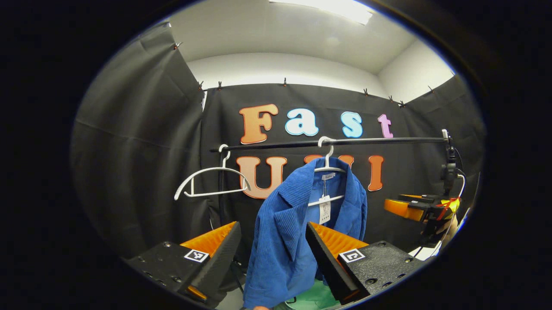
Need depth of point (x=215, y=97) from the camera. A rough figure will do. 0.98 m.
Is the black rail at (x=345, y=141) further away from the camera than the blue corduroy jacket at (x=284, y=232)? Yes.
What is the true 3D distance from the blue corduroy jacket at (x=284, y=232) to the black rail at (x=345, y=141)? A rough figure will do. 0.29 m.
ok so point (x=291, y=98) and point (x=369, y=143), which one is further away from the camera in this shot Point (x=291, y=98).
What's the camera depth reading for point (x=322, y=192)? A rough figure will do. 0.34 m.
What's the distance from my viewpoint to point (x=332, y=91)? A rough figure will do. 0.96 m.
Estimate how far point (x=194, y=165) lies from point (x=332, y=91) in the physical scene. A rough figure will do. 1.22 m.
